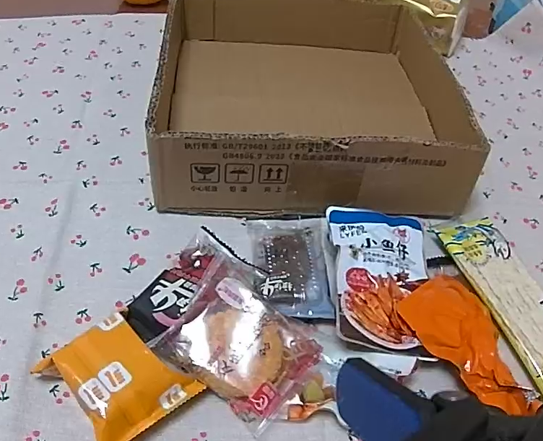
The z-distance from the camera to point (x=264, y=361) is 29.8 cm.
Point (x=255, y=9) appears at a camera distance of 53.0 cm.
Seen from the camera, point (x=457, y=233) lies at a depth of 40.1 cm.
